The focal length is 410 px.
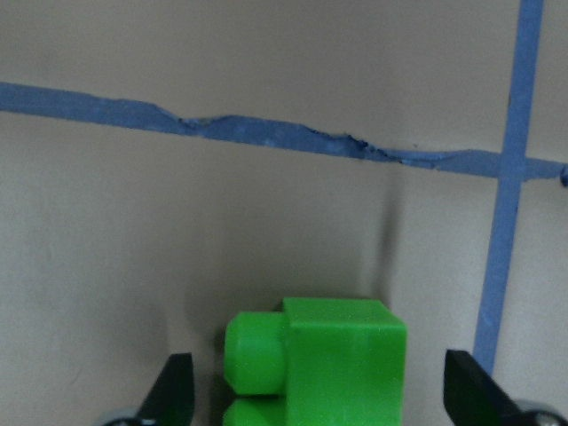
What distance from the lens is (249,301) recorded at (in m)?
0.16

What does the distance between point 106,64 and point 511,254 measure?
0.17 metres

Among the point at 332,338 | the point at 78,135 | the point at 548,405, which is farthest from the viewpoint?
the point at 548,405

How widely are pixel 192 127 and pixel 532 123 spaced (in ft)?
0.44

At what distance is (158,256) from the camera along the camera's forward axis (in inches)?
6.09

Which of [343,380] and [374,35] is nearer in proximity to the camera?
[343,380]

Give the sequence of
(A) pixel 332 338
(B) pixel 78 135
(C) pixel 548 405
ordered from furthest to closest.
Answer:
(C) pixel 548 405 > (B) pixel 78 135 > (A) pixel 332 338

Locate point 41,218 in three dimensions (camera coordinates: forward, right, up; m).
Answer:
(0.150, -0.089, -0.002)

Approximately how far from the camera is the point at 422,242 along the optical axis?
0.16 m

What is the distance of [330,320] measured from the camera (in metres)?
0.13

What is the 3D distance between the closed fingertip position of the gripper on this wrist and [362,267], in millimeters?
41

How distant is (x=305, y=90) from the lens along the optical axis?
0.16m

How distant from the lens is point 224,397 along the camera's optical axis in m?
0.16

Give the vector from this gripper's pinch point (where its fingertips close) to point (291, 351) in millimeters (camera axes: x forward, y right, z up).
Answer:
(-33, -10, 15)

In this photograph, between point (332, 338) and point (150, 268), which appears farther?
point (150, 268)

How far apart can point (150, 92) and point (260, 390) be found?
0.362 feet

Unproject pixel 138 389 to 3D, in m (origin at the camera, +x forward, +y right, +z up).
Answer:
(0.157, -0.056, -0.067)

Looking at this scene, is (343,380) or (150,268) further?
(150,268)

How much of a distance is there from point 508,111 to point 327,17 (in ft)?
0.26

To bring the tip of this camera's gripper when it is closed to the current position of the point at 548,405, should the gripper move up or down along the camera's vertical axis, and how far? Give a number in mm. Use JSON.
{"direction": "down", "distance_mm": 23}

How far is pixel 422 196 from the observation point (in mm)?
163

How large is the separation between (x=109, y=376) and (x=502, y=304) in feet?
0.52

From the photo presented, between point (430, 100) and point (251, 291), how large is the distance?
4.00 inches

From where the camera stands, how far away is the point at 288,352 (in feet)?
0.42

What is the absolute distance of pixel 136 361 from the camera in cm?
15.7

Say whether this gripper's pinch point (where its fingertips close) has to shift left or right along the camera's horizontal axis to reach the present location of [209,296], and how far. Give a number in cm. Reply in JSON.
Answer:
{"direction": "left", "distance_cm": 4.1}

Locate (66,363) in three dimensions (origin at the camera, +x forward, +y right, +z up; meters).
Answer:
(0.154, -0.082, -0.056)
